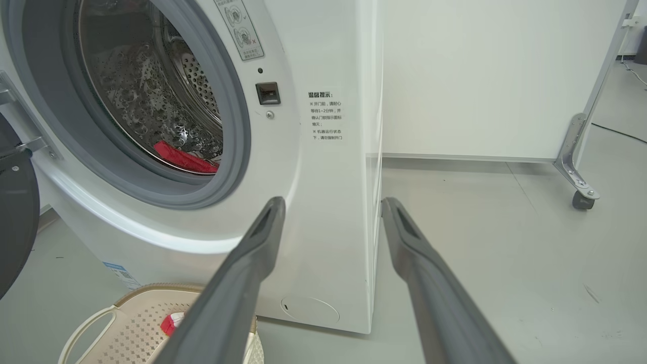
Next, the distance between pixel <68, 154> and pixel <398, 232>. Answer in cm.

49.8 cm

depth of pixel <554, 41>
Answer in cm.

60.2 cm

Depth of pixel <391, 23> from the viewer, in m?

0.664 m

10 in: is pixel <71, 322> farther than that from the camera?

yes

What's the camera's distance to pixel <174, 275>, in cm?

46.3 cm

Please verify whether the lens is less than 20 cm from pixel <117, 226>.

no

